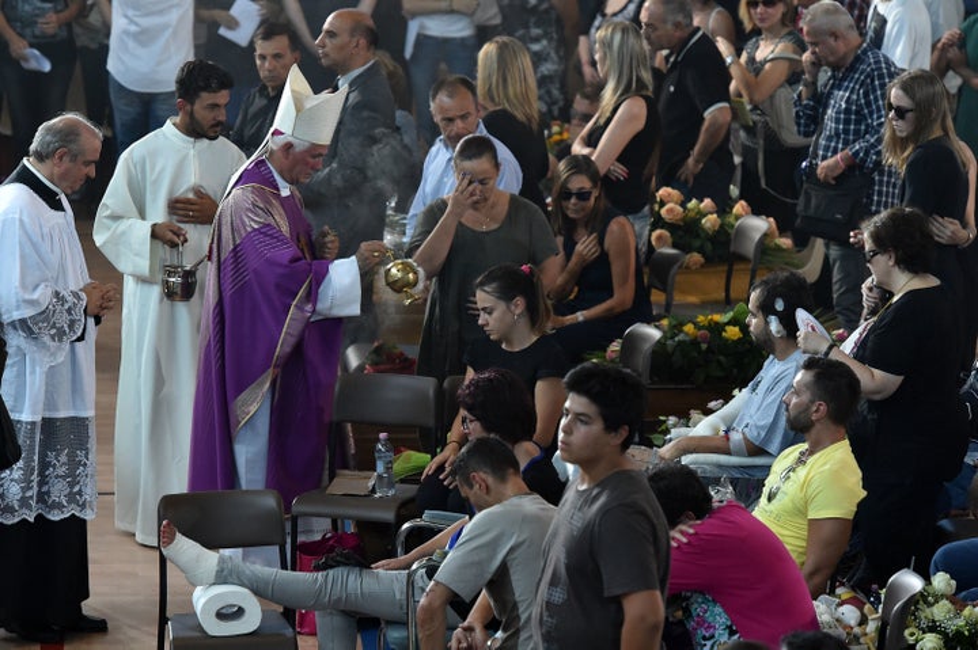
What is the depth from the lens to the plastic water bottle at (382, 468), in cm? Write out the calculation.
Opposite edges: (384, 432), (384, 496)
True size across the view ≈ 23.8 cm
Size in the image = 496 − 432 = 64 px
Focal length ≈ 3500 px
Depth = focal length × true size ÷ size in the image = 3500 × 23.8 ÷ 64 = 1301.6 cm
